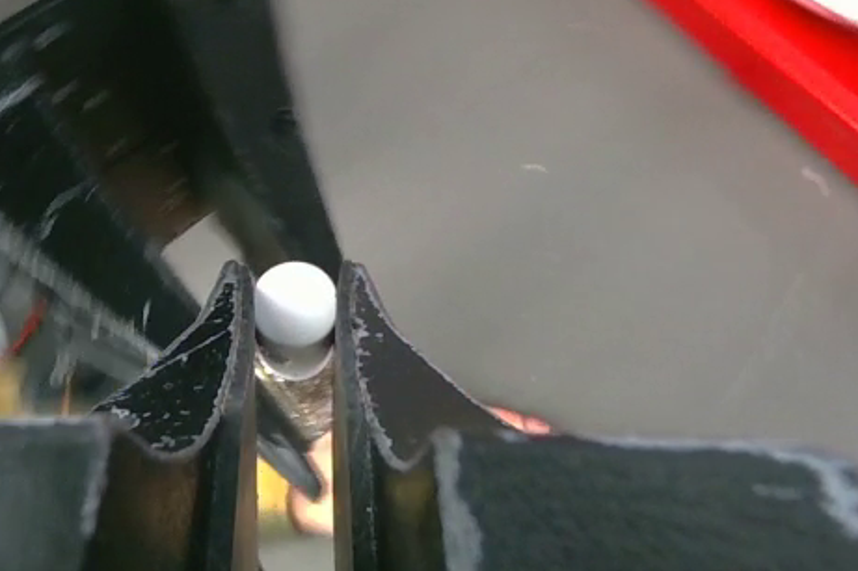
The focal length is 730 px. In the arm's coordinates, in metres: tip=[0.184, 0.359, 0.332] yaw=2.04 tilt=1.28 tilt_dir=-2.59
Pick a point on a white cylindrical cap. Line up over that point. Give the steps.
White cylindrical cap: at (294, 292)
Where the gripper would land: (444, 411)
Offset right in the picture ≈ 0.004 m
Offset up in the picture ≈ -0.008 m (measured parallel to the ground, though from here the point appears above the landing spot)
Picture right, in the arm's axes = (cos(yaw), sin(yaw)) = (cos(2.04), sin(2.04)) = (-0.452, 0.892)
Picture up, in the arm's axes = (-sin(yaw), cos(yaw)) = (-0.892, -0.452)
Move = offset right × picture right + offset up × picture up = 0.004 × (-0.452, 0.892) + (-0.008) × (-0.892, -0.452) = (0.005, 0.007) m
Goal = tip + move = (0.184, 0.359) + (0.005, 0.007) = (0.189, 0.366) m
Distance to move = √(0.005² + 0.007²) = 0.009 m
Already lined up (within 0.02 m)? 0.009 < 0.02, so yes
